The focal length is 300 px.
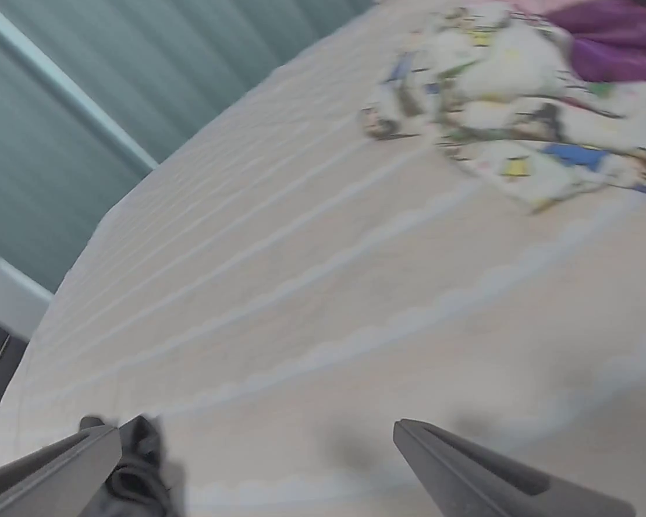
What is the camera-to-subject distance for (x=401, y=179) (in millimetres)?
268

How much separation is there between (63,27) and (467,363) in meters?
1.803

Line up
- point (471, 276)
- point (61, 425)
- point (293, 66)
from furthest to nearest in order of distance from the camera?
point (293, 66) > point (61, 425) > point (471, 276)

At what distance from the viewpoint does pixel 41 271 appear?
164.6 cm

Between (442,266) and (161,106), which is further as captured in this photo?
(161,106)

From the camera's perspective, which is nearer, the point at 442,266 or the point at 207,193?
the point at 442,266

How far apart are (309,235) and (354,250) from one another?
5.8cm

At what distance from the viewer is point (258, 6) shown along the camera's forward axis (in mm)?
1104

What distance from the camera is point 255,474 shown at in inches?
6.08

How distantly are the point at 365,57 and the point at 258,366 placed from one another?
600 millimetres

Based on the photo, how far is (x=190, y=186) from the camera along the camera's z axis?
0.627 metres

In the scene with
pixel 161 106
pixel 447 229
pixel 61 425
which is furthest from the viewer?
pixel 161 106

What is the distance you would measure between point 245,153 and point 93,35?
49.44 inches

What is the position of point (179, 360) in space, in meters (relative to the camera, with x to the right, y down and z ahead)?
(-0.136, 0.099, 0.259)

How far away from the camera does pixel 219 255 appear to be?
0.348 metres

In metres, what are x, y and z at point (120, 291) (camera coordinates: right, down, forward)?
(-0.361, 0.057, 0.458)

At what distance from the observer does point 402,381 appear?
159mm

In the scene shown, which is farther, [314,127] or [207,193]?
[207,193]

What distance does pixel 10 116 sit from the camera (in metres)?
0.981

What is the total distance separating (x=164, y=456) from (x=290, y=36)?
1582mm

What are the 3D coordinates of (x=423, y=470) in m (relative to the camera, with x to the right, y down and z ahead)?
(0.031, 0.058, 0.074)

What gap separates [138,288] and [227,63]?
1266 millimetres

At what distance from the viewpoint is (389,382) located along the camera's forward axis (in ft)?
0.531
